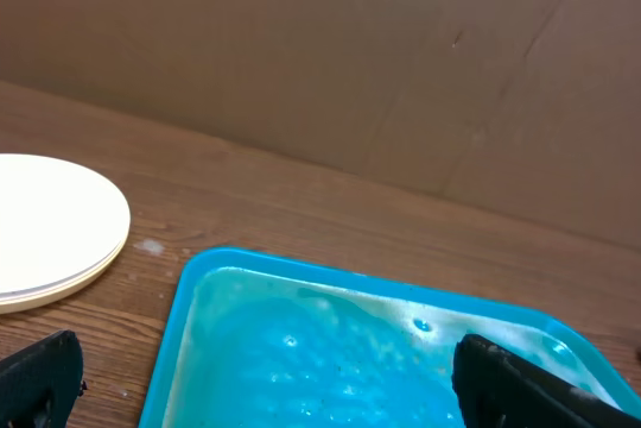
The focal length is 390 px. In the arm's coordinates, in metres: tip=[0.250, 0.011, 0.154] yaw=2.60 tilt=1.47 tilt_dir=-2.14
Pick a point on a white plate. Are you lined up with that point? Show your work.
White plate: pixel (7, 221)
Where the gripper would land, going straight down: below the picture
Offset right in the picture ≈ -0.187 m
Offset up in the picture ≈ 0.210 m
Picture right, in the arm's axes = (cos(yaw), sin(yaw)) = (cos(2.60), sin(2.60)) = (-0.857, 0.516)
Picture up, in the arm's axes = (-sin(yaw), cos(yaw)) = (-0.516, -0.857)
Move = offset right × picture right + offset up × picture up = -0.187 × (-0.857, 0.516) + 0.210 × (-0.516, -0.857) = (0.052, -0.276) m
New position = tip + move = (0.250, 0.011) + (0.052, -0.276) = (0.302, -0.265) m
Distance to move = √(0.052² + (-0.276)²) = 0.281 m
Lined up (within 0.02 m)? 0.281 ≥ 0.02, so no
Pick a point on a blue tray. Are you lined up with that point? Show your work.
Blue tray: pixel (308, 345)
Where the gripper would land, going straight down: below the picture
Offset right in the picture ≈ 0.076 m
Offset up in the picture ≈ 0.141 m
Picture right, in the arm's axes = (cos(yaw), sin(yaw)) = (cos(2.60), sin(2.60)) = (-0.857, 0.516)
Picture up, in the arm's axes = (-sin(yaw), cos(yaw)) = (-0.516, -0.857)
Move = offset right × picture right + offset up × picture up = 0.076 × (-0.857, 0.516) + 0.141 × (-0.516, -0.857) = (-0.138, -0.082) m
New position = tip + move = (0.250, 0.011) + (-0.138, -0.082) = (0.112, -0.071) m
Distance to move = √((-0.138)² + (-0.082)²) = 0.161 m
Lined up (within 0.02 m)? 0.161 ≥ 0.02, so no
